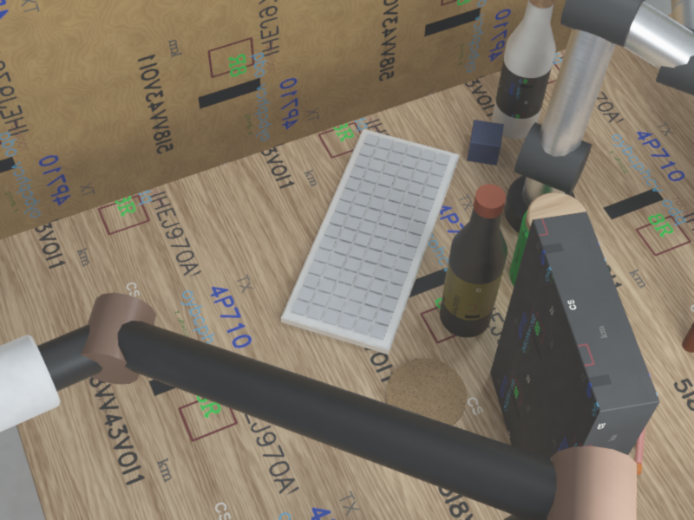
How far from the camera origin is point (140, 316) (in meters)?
0.997

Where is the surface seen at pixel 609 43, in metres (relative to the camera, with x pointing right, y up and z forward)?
(0.272, 0.224, 1.095)

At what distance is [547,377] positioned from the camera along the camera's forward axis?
97.1 centimetres

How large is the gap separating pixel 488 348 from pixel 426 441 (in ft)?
1.429

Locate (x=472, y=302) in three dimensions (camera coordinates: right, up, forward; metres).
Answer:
(0.137, -0.047, 1.153)

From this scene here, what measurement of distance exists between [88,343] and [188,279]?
29.1 centimetres

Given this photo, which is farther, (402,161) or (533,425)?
(402,161)

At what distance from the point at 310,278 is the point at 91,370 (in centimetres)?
33.2

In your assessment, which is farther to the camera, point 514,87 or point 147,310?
point 514,87

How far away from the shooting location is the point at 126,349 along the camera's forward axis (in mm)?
966

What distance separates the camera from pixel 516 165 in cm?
121.6

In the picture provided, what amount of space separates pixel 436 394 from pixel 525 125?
1.300 feet

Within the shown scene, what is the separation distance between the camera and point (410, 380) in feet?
3.879

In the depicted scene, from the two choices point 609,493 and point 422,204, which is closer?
point 609,493

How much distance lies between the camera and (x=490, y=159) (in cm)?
134.9

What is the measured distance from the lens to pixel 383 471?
1126mm

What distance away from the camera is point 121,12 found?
54.40 inches
